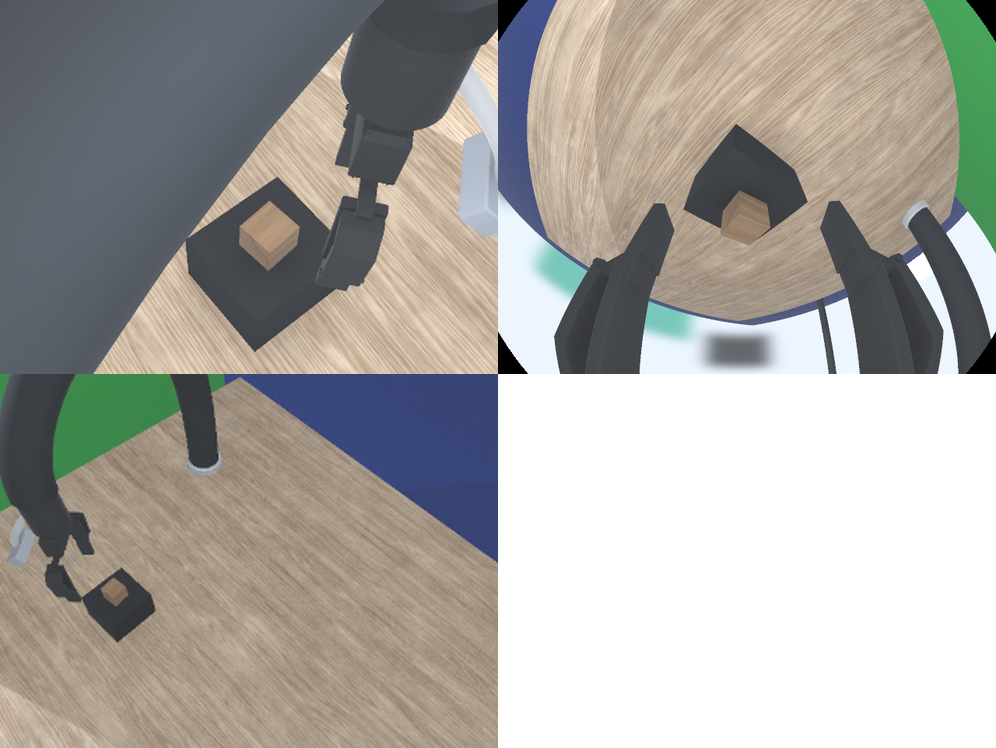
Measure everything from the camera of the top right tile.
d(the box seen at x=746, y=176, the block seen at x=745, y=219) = 4.1 cm
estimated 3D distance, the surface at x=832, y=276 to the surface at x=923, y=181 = 40.6 cm
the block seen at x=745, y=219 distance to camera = 15.5 cm
